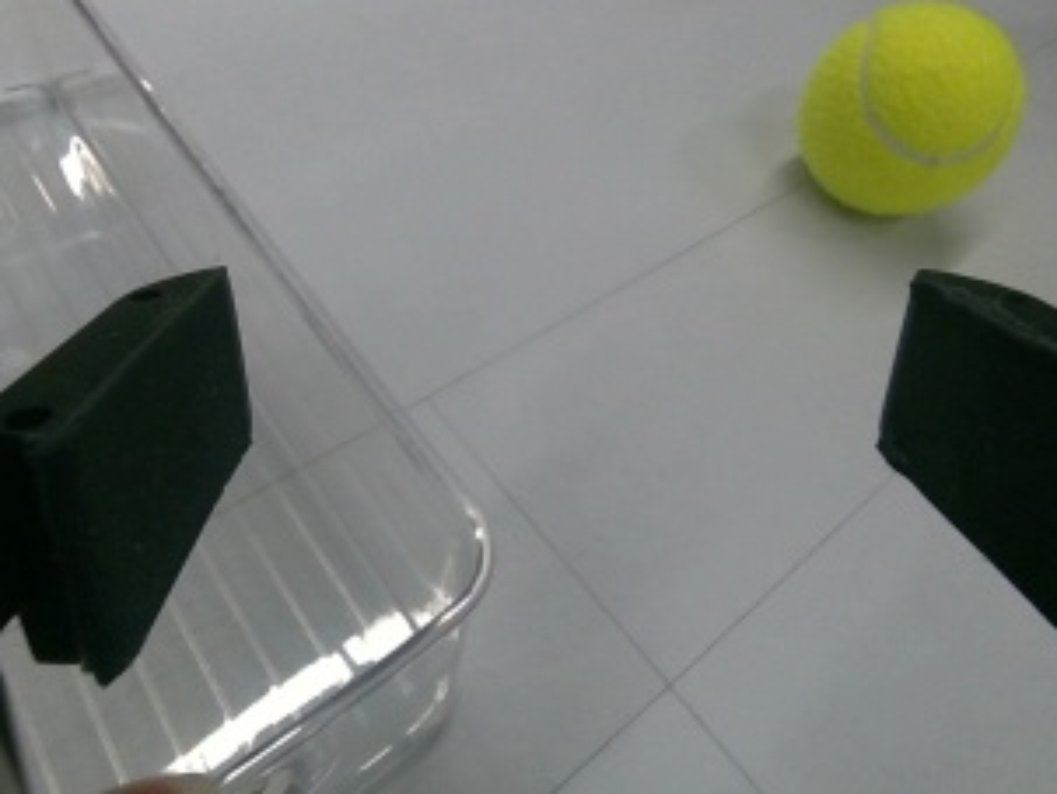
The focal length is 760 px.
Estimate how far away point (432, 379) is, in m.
0.206
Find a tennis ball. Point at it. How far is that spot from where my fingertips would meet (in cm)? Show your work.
Where the fingertips would meet: at (551, 341), depth ≈ 10.8 cm
Tennis ball: at (911, 103), depth ≈ 22.3 cm
Forward = object depth - fingertip depth = 22.3 - 10.8 = 11.5 cm
Right of the fingertips ≈ 11.2 cm
Down from the fingertips ≈ -7.6 cm
Distance = √(forward² + right² + down²) = √(11.5² + 11.2² + (-7.6)²) = 17.8 cm
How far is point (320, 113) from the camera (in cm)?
26.8
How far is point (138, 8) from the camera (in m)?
0.294
